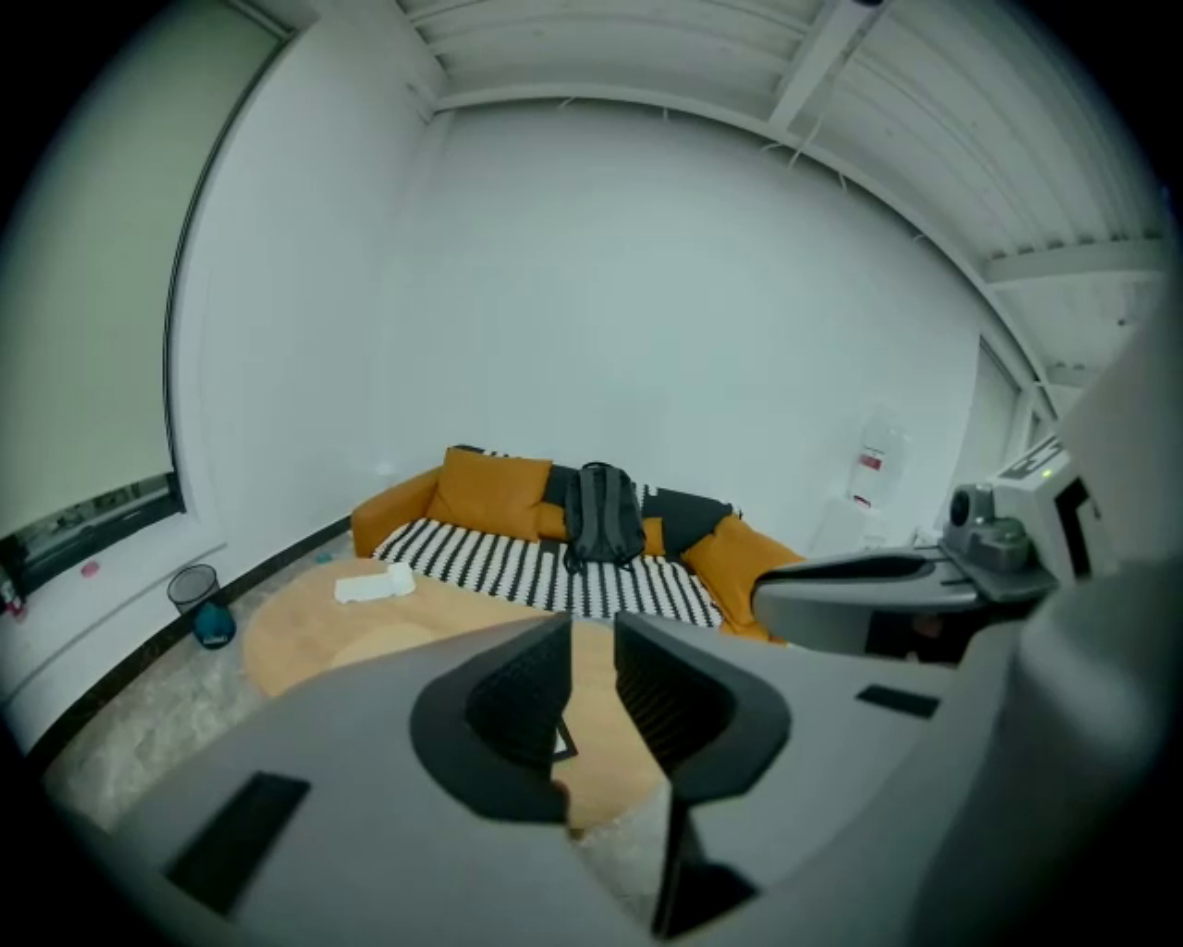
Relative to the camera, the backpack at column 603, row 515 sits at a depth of 119.8cm.
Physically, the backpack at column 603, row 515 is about 46.3cm in length.
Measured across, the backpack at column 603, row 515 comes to 32.2cm.
